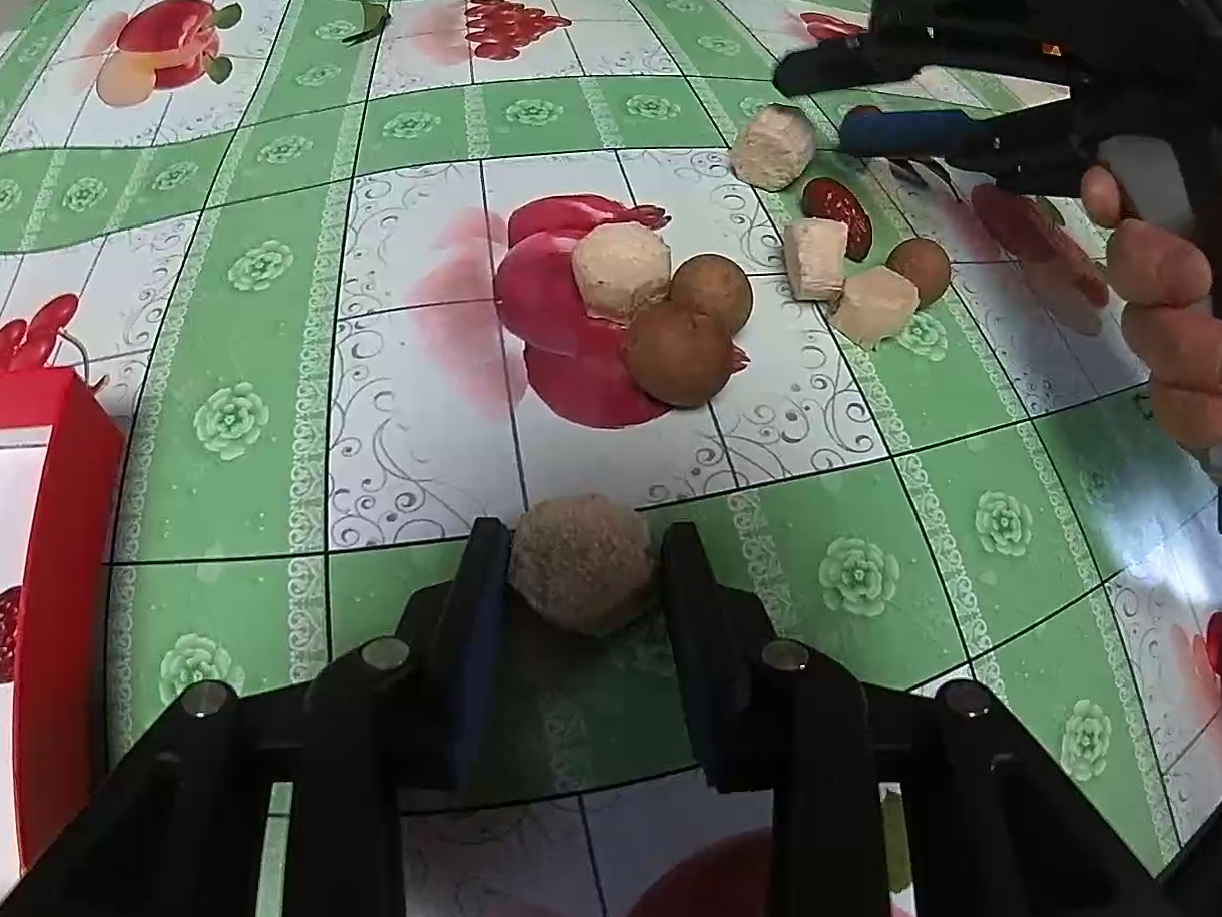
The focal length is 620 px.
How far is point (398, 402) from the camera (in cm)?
14.8
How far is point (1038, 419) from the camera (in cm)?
15.8
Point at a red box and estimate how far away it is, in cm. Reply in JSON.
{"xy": [77, 504], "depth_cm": 10.2}
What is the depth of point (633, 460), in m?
0.143
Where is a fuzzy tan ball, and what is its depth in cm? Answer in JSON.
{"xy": [583, 561], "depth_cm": 10.9}
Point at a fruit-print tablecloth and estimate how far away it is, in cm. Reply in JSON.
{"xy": [272, 324], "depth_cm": 16.0}
